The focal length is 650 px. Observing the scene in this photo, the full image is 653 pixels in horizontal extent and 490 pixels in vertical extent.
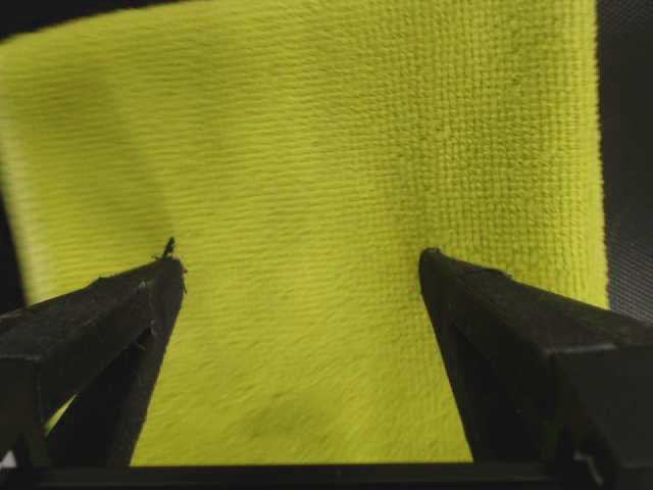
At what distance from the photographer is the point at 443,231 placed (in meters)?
0.15

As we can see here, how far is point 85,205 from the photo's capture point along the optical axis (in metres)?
0.16

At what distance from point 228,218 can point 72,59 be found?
0.05m

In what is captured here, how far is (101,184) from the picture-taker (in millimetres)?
162

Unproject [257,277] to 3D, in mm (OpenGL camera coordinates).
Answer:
(-14, -9, -161)

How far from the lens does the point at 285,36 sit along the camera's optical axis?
14.8 centimetres

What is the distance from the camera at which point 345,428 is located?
0.538 feet

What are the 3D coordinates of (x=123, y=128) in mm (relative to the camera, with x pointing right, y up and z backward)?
(-47, 28, -158)

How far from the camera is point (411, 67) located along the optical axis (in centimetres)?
14.6

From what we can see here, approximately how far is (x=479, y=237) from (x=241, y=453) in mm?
82

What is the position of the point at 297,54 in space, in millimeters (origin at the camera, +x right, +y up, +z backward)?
(-4, 43, -150)

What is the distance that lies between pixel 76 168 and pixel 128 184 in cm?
1.4

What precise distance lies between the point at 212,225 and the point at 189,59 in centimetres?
4.0

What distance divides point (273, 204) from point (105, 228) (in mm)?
45

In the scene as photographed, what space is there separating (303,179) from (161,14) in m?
0.05

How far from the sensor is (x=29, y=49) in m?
0.16

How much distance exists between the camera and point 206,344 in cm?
16.5

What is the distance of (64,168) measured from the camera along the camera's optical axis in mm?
163
